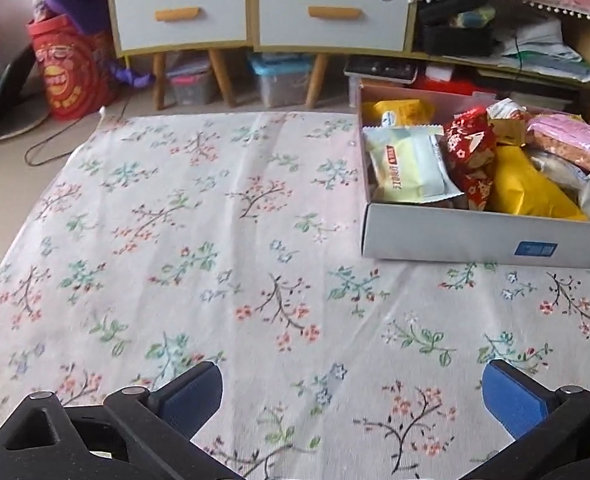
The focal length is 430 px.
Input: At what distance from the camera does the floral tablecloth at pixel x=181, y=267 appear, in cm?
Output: around 29.5 cm
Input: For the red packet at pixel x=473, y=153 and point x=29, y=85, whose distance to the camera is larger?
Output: point x=29, y=85
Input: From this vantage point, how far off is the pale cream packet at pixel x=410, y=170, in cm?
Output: around 28.5 cm
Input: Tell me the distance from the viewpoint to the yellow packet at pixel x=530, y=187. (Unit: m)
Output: around 0.275 m
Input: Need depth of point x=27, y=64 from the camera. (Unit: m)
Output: around 1.168 m
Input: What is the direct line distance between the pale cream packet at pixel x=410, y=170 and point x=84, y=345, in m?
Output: around 0.249 m
